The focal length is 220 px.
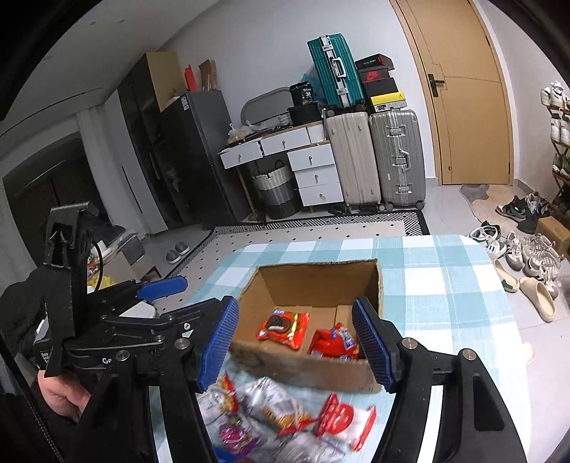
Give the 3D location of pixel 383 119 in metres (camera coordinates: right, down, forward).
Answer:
(0.627, -0.896, 1.272)

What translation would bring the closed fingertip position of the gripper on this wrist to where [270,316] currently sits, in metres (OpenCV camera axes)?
(-0.044, 0.088, 0.247)

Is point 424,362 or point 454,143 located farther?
point 454,143

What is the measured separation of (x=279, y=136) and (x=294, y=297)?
158.6 cm

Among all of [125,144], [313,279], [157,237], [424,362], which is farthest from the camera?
[157,237]

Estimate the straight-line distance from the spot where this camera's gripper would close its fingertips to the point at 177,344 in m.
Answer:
0.076

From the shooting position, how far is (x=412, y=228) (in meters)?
1.334

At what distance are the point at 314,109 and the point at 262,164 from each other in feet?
2.850

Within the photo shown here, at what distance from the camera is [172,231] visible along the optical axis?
298.5 cm

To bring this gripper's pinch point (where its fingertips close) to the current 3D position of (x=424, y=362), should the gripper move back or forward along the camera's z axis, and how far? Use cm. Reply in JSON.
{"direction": "back", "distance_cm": 6.9}

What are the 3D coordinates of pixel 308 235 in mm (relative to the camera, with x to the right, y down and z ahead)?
(100, -86, 1676)

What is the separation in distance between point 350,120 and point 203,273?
1629 mm

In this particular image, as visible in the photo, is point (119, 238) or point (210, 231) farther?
point (210, 231)

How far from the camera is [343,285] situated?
339 millimetres

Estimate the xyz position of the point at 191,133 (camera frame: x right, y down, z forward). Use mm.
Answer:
(-1035, -1124, 1789)

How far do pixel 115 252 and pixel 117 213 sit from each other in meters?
2.393

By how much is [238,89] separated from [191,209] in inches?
62.06

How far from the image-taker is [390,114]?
123.5 centimetres

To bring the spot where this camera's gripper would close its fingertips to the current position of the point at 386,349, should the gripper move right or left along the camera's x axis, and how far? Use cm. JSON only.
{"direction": "right", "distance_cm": 3.4}

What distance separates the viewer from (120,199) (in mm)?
2696

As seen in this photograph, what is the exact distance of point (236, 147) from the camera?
177.0 centimetres

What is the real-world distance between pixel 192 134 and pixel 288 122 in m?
0.951

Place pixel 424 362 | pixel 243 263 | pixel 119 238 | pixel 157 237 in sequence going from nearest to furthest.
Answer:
pixel 424 362 < pixel 243 263 < pixel 119 238 < pixel 157 237

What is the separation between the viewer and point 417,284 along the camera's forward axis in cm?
36.3

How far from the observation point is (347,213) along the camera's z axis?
179.5 centimetres

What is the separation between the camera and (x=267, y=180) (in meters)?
1.892

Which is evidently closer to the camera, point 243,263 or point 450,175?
point 243,263
